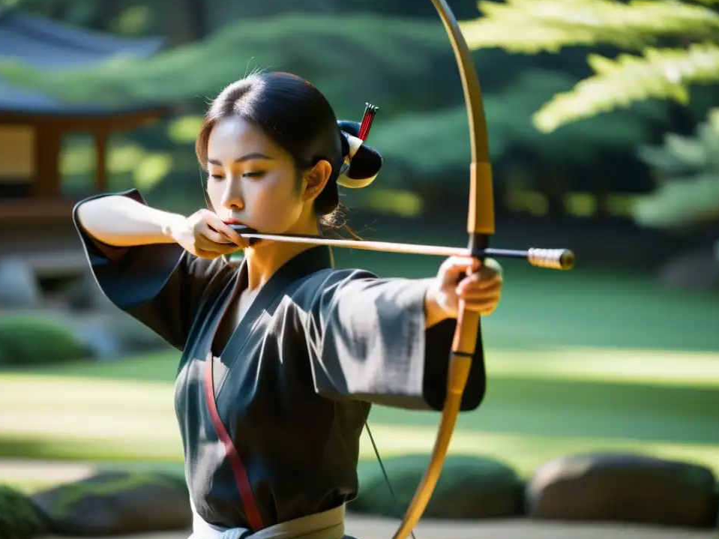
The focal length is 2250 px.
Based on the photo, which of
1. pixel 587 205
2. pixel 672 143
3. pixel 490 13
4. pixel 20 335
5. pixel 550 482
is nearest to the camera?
pixel 550 482

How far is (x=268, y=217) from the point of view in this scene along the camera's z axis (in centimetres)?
319

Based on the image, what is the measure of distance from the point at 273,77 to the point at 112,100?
18929 mm

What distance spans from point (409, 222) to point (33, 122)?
1267cm

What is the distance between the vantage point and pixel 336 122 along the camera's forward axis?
3.36 meters

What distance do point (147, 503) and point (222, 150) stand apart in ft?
14.8

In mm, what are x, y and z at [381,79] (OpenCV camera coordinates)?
(296, -2495, 29598)

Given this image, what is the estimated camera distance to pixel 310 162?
10.7 feet

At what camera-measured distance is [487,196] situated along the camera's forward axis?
270 centimetres

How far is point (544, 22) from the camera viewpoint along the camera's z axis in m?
10.4

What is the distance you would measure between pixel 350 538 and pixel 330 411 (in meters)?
0.30

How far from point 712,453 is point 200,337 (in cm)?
743

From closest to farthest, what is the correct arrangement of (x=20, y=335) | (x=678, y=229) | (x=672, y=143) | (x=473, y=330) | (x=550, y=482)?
(x=473, y=330)
(x=550, y=482)
(x=20, y=335)
(x=672, y=143)
(x=678, y=229)

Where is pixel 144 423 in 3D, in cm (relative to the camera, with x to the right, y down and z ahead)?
(-113, 81, 1185)

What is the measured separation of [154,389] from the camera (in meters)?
13.9

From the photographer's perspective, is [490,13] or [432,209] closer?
[490,13]

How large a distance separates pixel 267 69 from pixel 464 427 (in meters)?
8.22

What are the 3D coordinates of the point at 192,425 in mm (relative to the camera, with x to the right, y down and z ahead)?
(-240, 224, 3233)

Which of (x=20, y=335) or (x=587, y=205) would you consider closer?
(x=20, y=335)

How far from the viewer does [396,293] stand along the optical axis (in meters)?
2.66

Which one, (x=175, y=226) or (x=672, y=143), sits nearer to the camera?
(x=175, y=226)

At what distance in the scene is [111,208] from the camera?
3.62 meters

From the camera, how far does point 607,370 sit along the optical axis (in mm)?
15512
